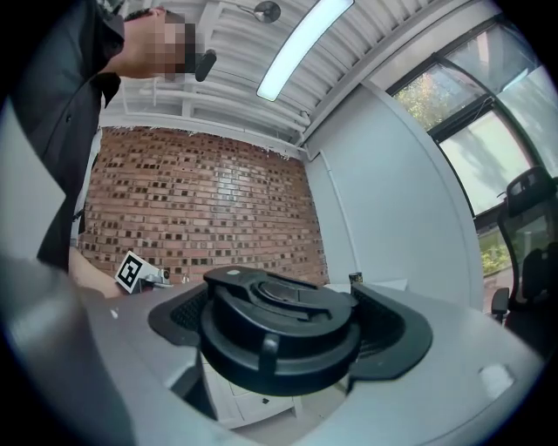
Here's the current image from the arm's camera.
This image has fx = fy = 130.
Query: Which of these two is further from the camera: the point at (220, 174), the point at (218, 111)?
Result: The point at (218, 111), it's more distant.
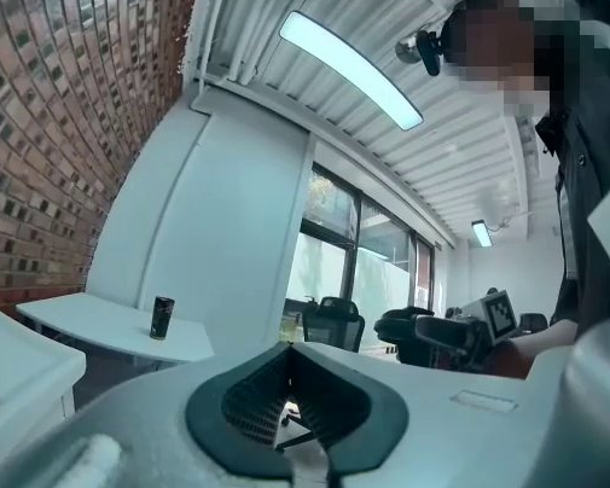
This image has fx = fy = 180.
Query: Which of these two is further from the camera: the point at (341, 346), the point at (336, 265)?
Result: The point at (336, 265), it's more distant.
